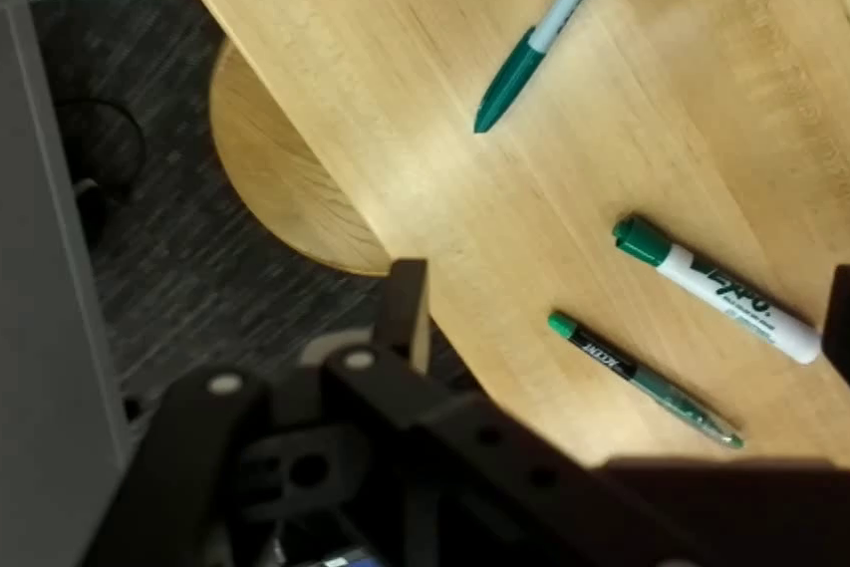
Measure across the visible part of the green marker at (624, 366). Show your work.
Physical size ≈ 13.7 cm
Edge pixels: (549, 316), (743, 446)
Apparent size = √((743 − 549)² + (446 − 316)²) = 234 px
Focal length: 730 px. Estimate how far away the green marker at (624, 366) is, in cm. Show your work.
Distance = focal length × physical size / apparent size = 730 × 13.7 / 234 = 42.7 cm
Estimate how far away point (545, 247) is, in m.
0.396
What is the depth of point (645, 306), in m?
0.401
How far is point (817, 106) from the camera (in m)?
0.335
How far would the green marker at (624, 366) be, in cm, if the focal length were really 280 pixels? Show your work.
Distance = focal length × physical size / apparent size = 280 × 13.7 / 234 = 16.4 cm
